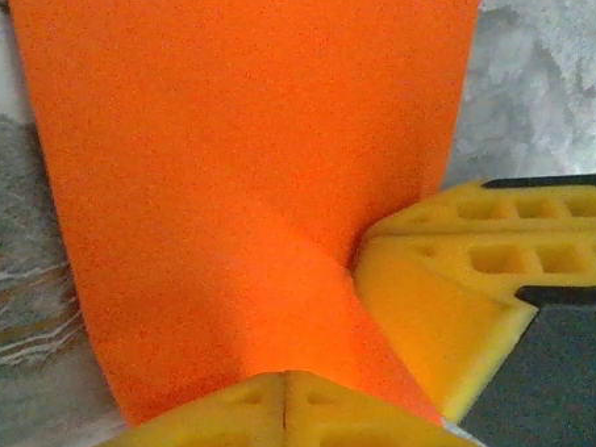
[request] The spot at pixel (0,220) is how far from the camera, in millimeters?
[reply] 62
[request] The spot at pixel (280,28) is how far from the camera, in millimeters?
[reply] 80
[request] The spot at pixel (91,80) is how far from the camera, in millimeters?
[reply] 62
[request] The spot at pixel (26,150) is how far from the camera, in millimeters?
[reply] 61
